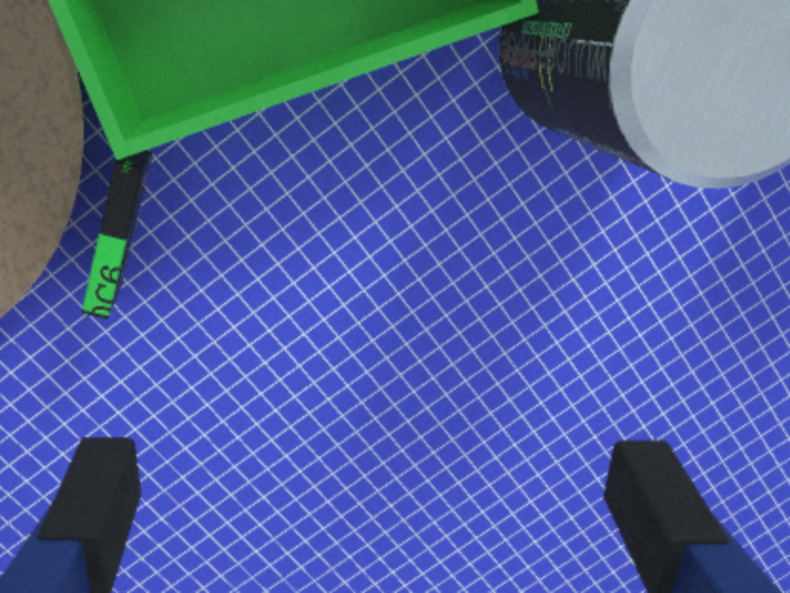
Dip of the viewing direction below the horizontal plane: 67 deg
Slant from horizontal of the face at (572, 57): 90 deg
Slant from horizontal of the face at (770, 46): 0 deg
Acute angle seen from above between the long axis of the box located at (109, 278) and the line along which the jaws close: 73 deg
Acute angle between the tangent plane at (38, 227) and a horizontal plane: 33 deg
